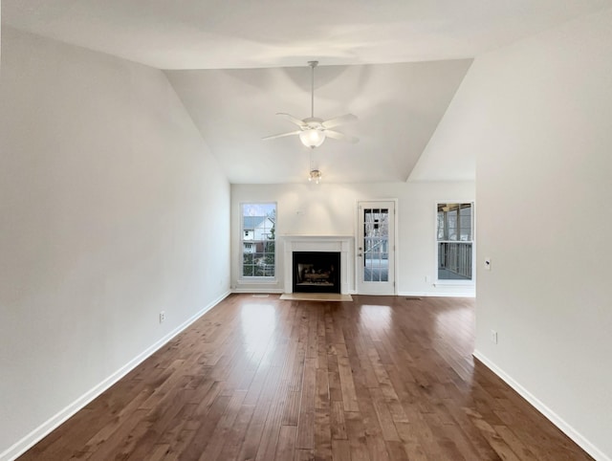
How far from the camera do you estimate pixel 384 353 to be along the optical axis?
333 cm

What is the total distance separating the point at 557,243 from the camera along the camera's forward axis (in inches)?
84.5

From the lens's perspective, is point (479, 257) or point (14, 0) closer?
point (14, 0)

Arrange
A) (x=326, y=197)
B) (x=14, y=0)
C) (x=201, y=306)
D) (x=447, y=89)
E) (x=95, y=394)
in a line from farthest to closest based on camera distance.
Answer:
1. (x=326, y=197)
2. (x=201, y=306)
3. (x=447, y=89)
4. (x=95, y=394)
5. (x=14, y=0)

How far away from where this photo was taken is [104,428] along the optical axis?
2064mm

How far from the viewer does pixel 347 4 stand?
5.73ft

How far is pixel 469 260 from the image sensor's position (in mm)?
6191

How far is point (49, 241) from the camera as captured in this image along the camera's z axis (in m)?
2.03

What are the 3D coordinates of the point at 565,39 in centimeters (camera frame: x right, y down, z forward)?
(184, -136, 204)

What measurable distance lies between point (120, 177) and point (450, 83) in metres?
3.84

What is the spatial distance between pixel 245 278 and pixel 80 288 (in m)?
4.26

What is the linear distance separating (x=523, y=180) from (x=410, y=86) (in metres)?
1.84

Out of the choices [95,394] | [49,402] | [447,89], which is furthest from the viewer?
[447,89]

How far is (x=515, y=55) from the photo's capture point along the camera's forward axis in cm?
246

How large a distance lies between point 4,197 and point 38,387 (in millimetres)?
1288

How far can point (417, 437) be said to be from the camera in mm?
1971

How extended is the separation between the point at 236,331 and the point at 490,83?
4.20 metres

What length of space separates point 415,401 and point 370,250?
4.09m

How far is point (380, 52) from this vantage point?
8.13 ft

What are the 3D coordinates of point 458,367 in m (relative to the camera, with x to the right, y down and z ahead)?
(1.59, 1.43, 2.99)

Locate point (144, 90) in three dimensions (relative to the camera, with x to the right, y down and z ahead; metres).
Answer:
(-1.76, -1.53, 3.14)

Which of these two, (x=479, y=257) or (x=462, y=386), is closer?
(x=462, y=386)

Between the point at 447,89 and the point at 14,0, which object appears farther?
the point at 447,89
